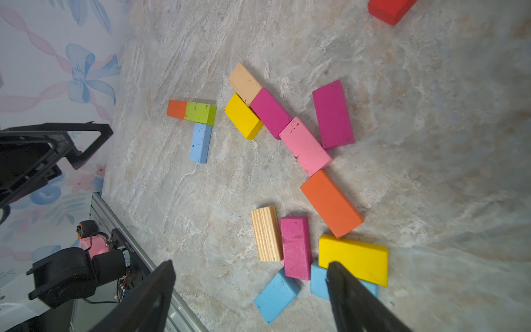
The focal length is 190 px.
Operator: Please estimate how far the magenta block at (294, 225) lies ahead of the gripper tips along its pointing axis. Use a full sentence.
Robot: The gripper's remaining advance to be level with the magenta block at (294, 225) is 3.8 in.
Operator: I want to know the distance between the gripper fingertips and the pink block at (329, 96). Use a full sentence.
Robot: The Euclidean distance from the gripper fingertips to the pink block at (329, 96) is 6.8 in.
Operator: How far does the yellow block at (364, 258) lie from the point of view of this shot? Use a full sentence.
Robot: Relative to the camera, the yellow block at (364, 258) sits at a depth of 6.7 in.
Operator: Question for the scene: gripper goes 5 in ahead in its facing direction — is the orange block at (338, 212) still beyond it?
Robot: No
Operator: Before grasping the magenta block at (294, 225), does the gripper need to go left?
Robot: No
Operator: Based on this wrist cam shot, is the yellow block at (364, 258) left of where the TCP is now?
Robot: No
